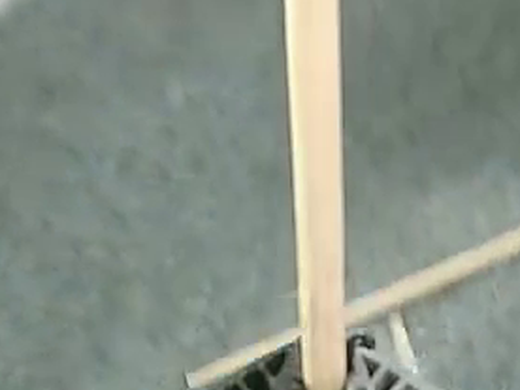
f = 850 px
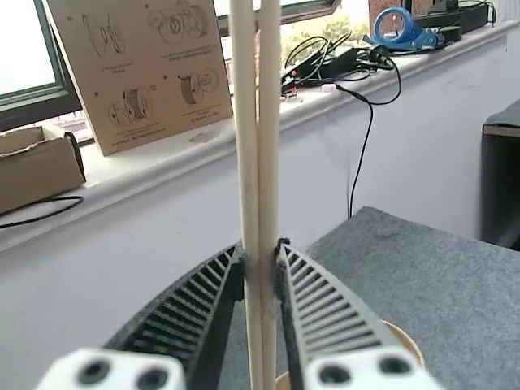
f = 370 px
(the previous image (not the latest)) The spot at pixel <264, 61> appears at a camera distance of 46.3cm.
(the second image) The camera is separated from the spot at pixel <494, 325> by 45.2cm.
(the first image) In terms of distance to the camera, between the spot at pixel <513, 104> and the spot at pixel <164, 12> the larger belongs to the spot at pixel <164, 12>.
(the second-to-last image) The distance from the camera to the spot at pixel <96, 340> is 43.5cm.
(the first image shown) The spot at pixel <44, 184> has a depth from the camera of 47.4cm.
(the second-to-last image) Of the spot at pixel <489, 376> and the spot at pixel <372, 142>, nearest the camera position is the spot at pixel <489, 376>.
